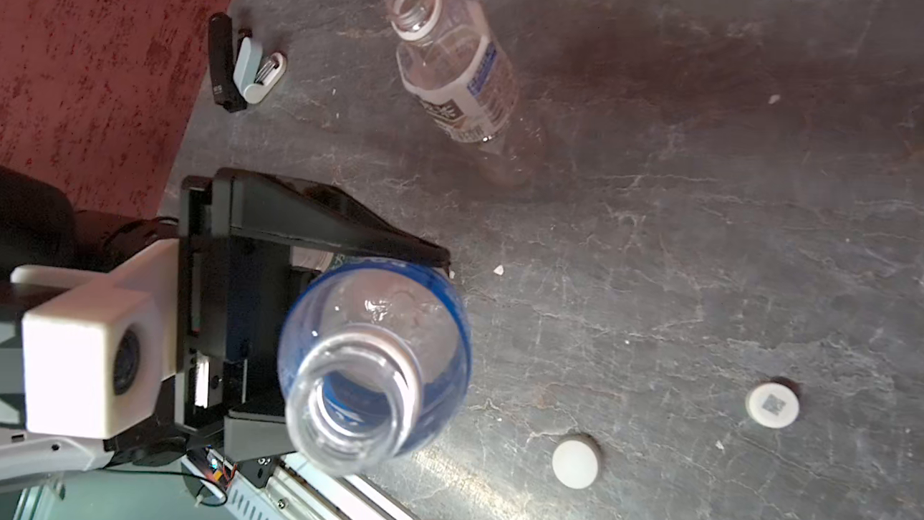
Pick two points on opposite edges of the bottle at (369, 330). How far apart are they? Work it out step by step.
Physical span ≈ 6.0 cm
Edge pixels: (358, 259), (391, 457)
Span in the image = √((391 - 358)² + (457 - 259)²) = 201 px
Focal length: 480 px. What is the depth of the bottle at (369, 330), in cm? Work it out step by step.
Depth = focal length · physical span / span in the image = 480 · 6.0 / 201 = 14.3 cm
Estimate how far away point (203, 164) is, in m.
0.651
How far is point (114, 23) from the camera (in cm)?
61.0
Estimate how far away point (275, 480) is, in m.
0.546
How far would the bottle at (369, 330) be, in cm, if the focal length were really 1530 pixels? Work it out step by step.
Depth = focal length · physical span / span in the image = 1530 · 6.0 / 201 = 45.7 cm
